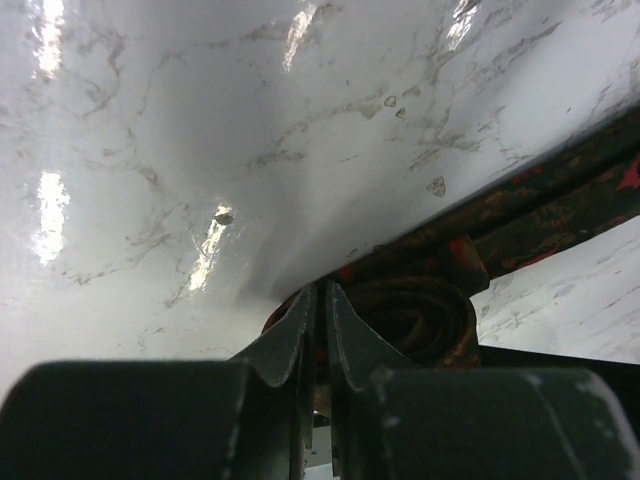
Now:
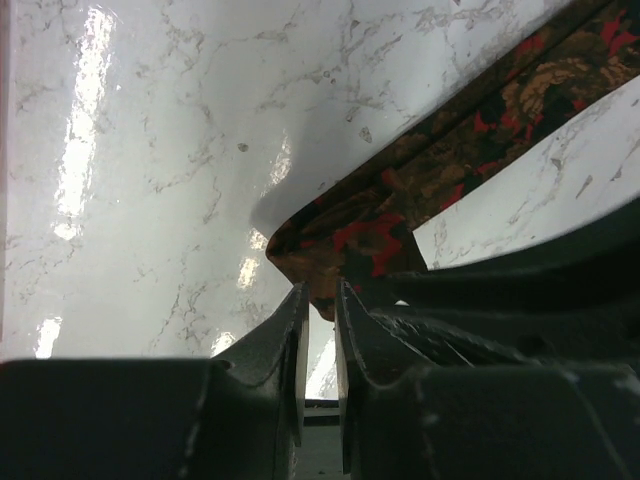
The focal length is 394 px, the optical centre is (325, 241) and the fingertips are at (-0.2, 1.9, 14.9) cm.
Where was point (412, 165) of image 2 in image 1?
[501, 233]
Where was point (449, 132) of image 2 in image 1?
[577, 188]
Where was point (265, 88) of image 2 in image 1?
[267, 131]
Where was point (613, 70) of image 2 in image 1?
out of view
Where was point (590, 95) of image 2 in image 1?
out of view
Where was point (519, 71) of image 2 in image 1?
out of view
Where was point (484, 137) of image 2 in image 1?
[626, 196]
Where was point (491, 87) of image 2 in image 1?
out of view
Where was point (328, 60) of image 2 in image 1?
[399, 76]
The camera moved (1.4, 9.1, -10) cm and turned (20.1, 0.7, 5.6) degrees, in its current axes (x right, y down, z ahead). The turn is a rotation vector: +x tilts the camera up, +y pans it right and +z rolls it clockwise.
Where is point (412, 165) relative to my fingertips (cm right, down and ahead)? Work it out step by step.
Match in image 1: (501, 233)
Lens distortion: small
Corrected for the turn = (501, 233) rotated by (-20.1, -0.7, -5.6) degrees = (509, 357)
Disparity in y = 357 - 165 = 192 px
Pixels from centre = 357 - 241 = 116 px
Depth = (focal length * move down - pixels from centre * move ahead) / disparity = (394 * 9.1 - 116 * (-10)) / 192 = (3585.4 - (-1160)) / 192 = 4745.4 / 192 = 24.7 cm
Right of the camera = (x - centre x) * depth / focal length = (412 - 325) * 24.7 / 394 = 5.5 cm
Down from the camera = (y - centre y) * depth / focal length = (165 - 241) * 24.7 / 394 = -4.8 cm
From the fingertips = (right, down, depth) - fingertips = (5.5, -4.8, 24.7) - (-0.2, 1.9, 14.9) = (5.7, -6.7, 9.8) cm
Between the fingers? no
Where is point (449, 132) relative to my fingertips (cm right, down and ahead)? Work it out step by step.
Match in image 1: (577, 188)
Lens distortion: small
Corrected for the turn = (577, 188) rotated by (-20.1, -0.7, -5.6) degrees = (572, 303)
Disparity in y = 303 - 132 = 171 px
Pixels from centre = 303 - 241 = 62 px
Depth = (focal length * move down - pixels from centre * move ahead) / disparity = (394 * 9.1 - 62 * (-10)) / 171 = (3585.4 - (-620)) / 171 = 4205.4 / 171 = 24.6 cm
Right of the camera = (x - centre x) * depth / focal length = (449 - 325) * 24.6 / 394 = 7.7 cm
Down from the camera = (y - centre y) * depth / focal length = (132 - 241) * 24.6 / 394 = -6.8 cm
From the fingertips = (right, down, depth) - fingertips = (7.7, -6.8, 24.6) - (-0.2, 1.9, 14.9) = (7.9, -8.7, 9.7) cm
Between the fingers? no
